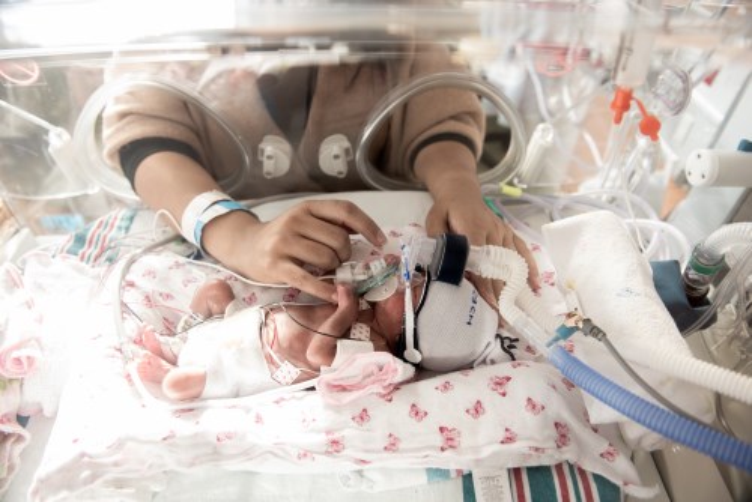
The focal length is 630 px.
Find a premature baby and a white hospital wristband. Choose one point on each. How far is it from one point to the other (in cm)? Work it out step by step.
Premature baby: at (318, 337), depth ≈ 48.9 cm
White hospital wristband: at (205, 214), depth ≈ 52.8 cm
Gap in the image plane ≈ 13.8 cm
Depth gap = 52.8 − 48.9 = 3.9 cm
Distance = √(gap in the image plane² + depth gap²) = √(13.8² + 3.9²) = 14.3 cm
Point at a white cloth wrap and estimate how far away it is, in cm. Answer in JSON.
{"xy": [229, 355], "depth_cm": 50.1}
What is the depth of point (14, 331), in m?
0.518
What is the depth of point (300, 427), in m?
0.452
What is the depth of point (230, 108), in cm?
59.6
